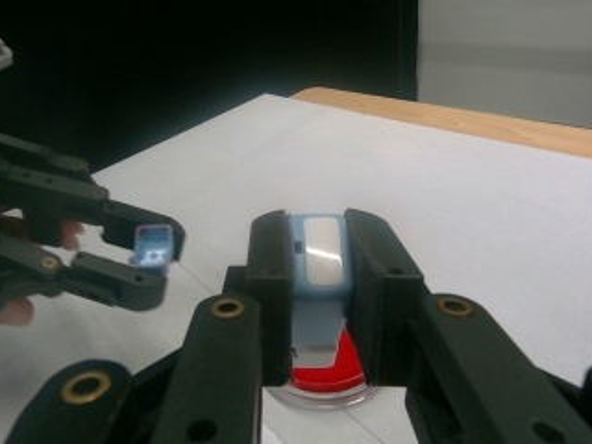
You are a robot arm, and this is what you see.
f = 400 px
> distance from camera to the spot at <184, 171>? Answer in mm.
454 millimeters
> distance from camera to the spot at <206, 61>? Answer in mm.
774 millimeters
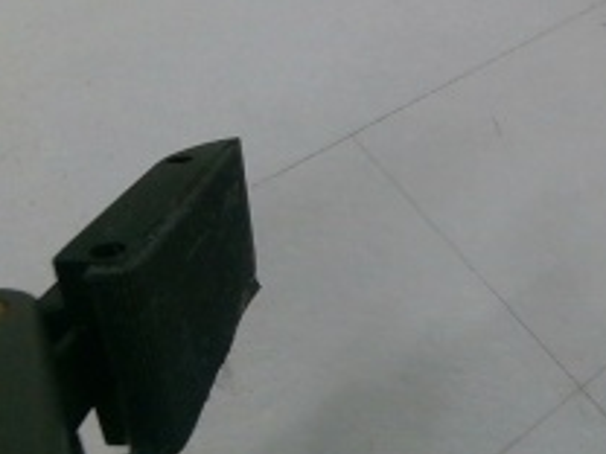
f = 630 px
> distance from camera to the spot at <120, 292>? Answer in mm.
76 millimeters
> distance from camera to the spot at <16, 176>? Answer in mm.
187 millimeters
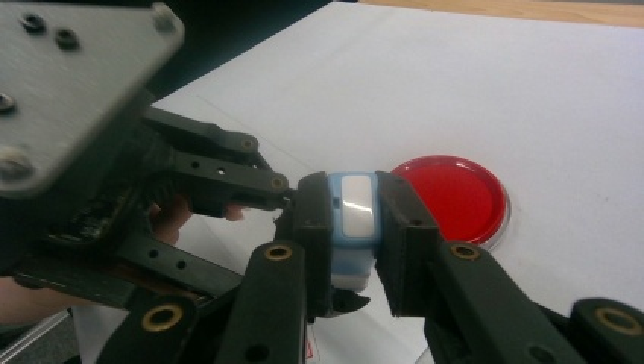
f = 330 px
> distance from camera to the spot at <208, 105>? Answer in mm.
407 millimeters
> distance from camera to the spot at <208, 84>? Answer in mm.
448 millimeters
